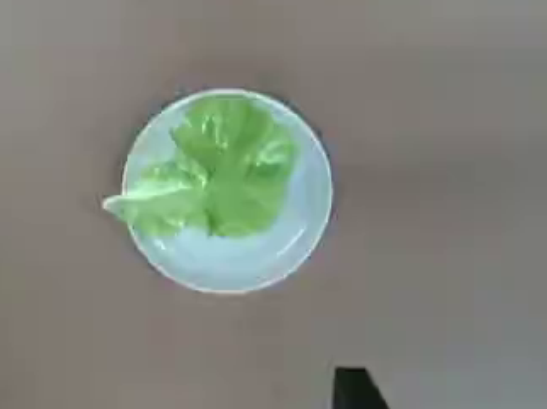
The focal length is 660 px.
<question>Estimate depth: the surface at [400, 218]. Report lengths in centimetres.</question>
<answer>about 63.1cm</answer>
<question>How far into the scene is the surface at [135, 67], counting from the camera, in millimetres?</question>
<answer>about 565mm</answer>
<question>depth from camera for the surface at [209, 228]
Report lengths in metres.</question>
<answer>about 0.598m</answer>
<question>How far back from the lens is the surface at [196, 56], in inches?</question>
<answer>about 22.4in</answer>
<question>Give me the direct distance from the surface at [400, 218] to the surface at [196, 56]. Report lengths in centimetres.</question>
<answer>about 23.8cm</answer>
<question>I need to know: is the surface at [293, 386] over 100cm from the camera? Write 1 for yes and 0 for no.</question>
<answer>0</answer>
